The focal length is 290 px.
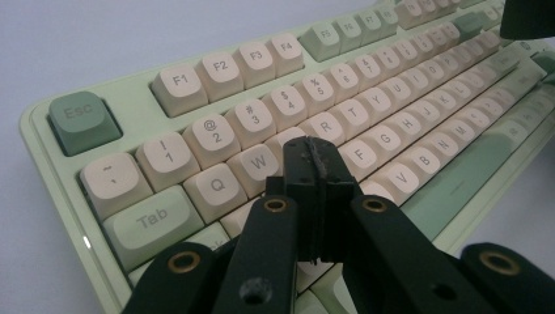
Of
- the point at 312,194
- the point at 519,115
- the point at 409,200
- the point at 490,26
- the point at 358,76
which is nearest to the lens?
the point at 312,194

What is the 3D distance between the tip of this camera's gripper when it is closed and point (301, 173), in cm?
3.0

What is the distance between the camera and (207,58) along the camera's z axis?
12.3cm

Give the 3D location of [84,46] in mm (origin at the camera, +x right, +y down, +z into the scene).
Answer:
(-111, -64, 162)

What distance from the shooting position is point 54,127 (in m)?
0.102

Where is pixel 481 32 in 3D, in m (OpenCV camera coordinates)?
(0.160, -0.098, 0.221)

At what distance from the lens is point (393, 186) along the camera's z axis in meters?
0.122

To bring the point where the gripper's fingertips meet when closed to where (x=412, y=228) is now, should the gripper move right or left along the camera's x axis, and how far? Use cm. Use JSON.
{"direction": "right", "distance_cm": 2.1}

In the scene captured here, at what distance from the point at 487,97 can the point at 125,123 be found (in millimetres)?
204

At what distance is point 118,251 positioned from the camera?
0.086 metres

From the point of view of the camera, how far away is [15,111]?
0.435 ft

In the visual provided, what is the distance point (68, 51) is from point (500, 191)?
9.64 inches

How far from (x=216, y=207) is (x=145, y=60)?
0.116m

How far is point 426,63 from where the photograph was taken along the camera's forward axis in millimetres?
174

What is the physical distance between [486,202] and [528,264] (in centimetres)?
10.0

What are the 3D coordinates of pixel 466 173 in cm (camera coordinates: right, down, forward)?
(9.3, 0.8, 13.9)

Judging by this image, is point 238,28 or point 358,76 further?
point 238,28

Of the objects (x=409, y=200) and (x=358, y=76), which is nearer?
(x=409, y=200)

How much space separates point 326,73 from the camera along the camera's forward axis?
0.469 ft

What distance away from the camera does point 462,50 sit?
0.194 meters

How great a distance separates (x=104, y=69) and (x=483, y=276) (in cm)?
18.5

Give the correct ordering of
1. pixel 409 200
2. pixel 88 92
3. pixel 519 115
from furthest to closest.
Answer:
pixel 519 115 → pixel 409 200 → pixel 88 92

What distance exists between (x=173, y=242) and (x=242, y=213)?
25mm

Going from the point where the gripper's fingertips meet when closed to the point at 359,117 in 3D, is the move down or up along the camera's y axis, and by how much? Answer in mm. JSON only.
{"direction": "up", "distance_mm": 21}

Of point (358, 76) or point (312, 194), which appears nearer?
point (312, 194)

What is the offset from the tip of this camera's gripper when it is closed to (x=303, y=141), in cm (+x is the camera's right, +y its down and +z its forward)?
(-0.1, -0.7, -1.1)

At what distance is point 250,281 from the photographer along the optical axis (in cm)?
5.1
